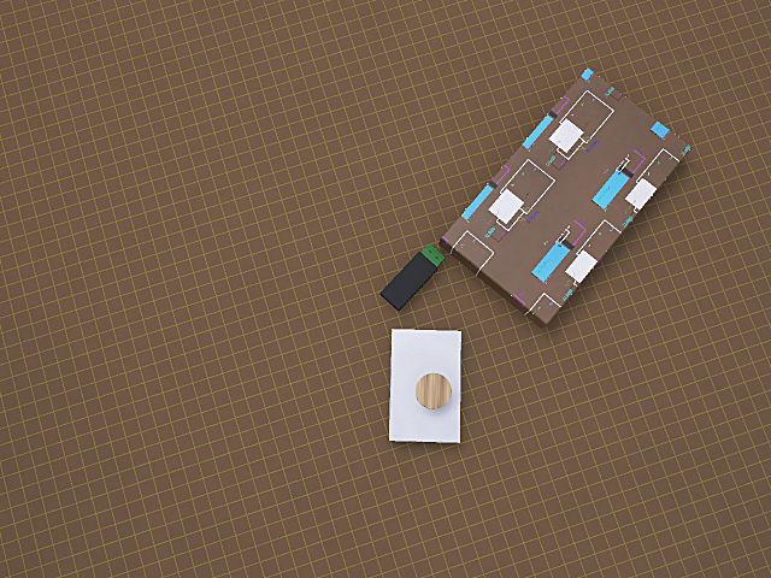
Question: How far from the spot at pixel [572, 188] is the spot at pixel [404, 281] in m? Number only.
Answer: 0.13

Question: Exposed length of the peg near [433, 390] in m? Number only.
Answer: 0.01

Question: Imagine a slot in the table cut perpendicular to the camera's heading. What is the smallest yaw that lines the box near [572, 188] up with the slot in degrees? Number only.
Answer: 50

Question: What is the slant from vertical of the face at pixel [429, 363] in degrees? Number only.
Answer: 90

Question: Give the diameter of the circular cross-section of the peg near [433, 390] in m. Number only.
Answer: 0.02

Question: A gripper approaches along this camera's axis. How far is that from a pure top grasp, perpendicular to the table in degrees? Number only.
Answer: 10

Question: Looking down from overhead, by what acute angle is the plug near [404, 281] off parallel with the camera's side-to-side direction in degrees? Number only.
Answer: 47

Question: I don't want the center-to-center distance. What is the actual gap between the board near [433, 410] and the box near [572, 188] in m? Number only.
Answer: 0.04

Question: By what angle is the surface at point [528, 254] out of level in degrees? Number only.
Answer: 0

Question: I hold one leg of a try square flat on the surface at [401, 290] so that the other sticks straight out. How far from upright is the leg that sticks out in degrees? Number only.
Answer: 0

